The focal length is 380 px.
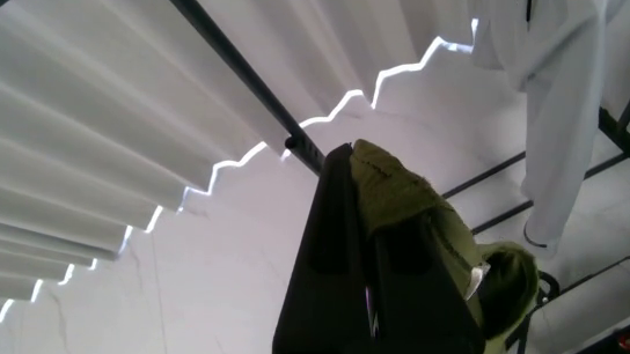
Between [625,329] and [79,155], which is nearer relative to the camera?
[625,329]

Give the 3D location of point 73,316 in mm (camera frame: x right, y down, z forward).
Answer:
(-1078, 623, 1678)

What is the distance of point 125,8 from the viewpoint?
942 mm

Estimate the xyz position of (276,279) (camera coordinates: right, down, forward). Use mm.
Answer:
(-140, 367, 1350)

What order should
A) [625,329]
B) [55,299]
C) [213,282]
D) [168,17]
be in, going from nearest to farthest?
1. [625,329]
2. [168,17]
3. [213,282]
4. [55,299]

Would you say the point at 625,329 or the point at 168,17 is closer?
the point at 625,329

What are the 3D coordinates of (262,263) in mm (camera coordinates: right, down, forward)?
(-197, 321, 1400)

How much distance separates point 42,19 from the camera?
0.898 m

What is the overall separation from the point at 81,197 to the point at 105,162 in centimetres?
20.6

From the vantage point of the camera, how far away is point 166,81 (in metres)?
1.167

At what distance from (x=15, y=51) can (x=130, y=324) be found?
3.606 feet

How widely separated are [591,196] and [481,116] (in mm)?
412

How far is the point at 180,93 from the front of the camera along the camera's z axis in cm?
122.3

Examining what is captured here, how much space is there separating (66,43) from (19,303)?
61.43 inches

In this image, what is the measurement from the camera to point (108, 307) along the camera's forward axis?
161.9 centimetres

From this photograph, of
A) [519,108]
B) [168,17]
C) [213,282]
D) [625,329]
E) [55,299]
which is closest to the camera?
[625,329]

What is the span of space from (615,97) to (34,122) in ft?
5.789

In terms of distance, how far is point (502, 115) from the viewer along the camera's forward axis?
4.089 feet

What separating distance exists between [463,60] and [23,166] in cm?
156.9

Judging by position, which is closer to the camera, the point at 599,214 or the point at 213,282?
the point at 599,214

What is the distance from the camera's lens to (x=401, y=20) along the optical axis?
1260mm

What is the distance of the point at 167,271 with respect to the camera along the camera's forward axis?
1.566 metres

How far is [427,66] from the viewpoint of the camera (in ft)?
4.740
